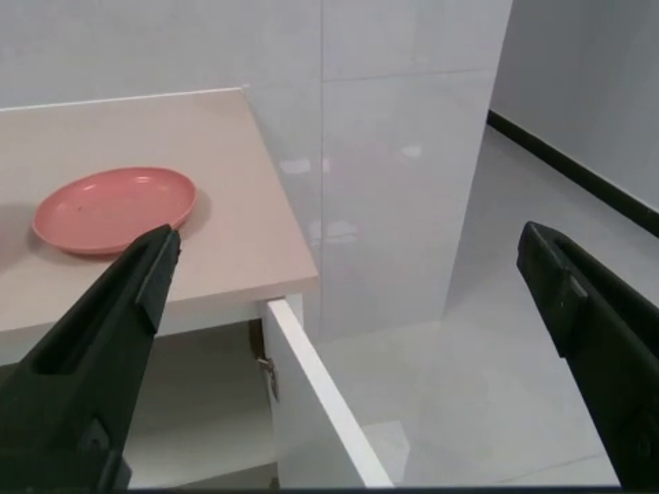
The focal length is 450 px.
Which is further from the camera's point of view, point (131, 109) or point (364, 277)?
point (364, 277)

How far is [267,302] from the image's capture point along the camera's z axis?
0.427 meters

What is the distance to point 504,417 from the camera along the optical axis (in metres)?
1.106

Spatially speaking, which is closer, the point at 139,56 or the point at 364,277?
the point at 139,56

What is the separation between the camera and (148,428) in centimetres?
66.2

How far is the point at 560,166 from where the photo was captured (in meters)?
1.876

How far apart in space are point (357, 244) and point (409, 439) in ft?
1.665

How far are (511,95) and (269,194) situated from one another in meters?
1.959

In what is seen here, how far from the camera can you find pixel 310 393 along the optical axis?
36.0 centimetres

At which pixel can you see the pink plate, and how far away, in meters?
[111, 207], 0.495 meters

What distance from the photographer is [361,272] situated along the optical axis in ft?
4.293

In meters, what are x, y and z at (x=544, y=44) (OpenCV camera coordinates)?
(0.877, -0.831, 1.855)

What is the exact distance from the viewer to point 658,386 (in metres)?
0.073

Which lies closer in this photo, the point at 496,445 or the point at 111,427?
the point at 111,427

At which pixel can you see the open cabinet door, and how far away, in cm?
[315, 398], 35.6 cm

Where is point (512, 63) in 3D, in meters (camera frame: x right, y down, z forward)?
(0.825, -0.830, 2.047)

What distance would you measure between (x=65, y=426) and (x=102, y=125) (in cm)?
68.5

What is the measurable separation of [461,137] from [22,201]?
3.054ft

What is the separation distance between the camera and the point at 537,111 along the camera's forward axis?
1.987 m
